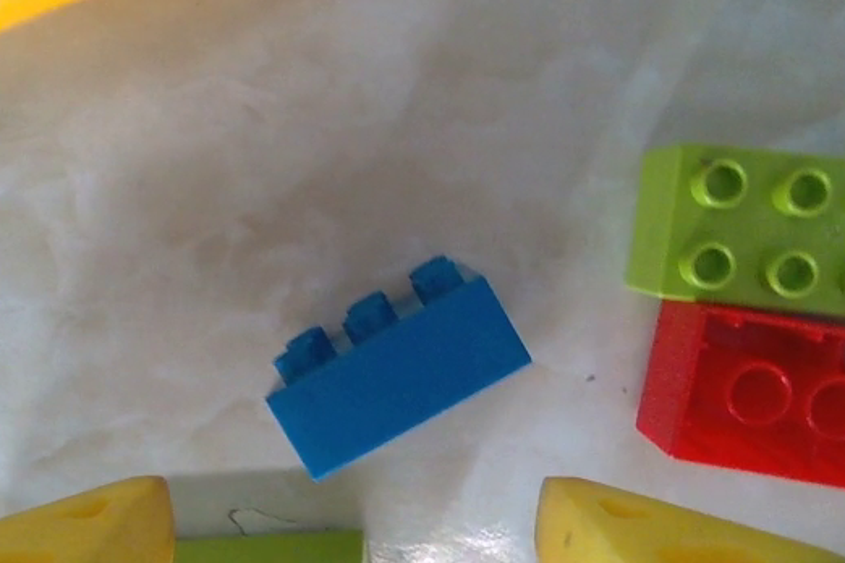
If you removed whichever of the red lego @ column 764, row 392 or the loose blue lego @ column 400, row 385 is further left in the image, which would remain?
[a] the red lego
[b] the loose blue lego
a
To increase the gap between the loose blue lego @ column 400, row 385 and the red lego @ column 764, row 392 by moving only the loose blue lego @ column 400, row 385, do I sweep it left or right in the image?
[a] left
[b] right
a
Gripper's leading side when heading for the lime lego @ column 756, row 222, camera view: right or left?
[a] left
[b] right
b
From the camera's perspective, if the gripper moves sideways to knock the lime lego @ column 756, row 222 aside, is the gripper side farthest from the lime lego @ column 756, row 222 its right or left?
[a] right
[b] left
b
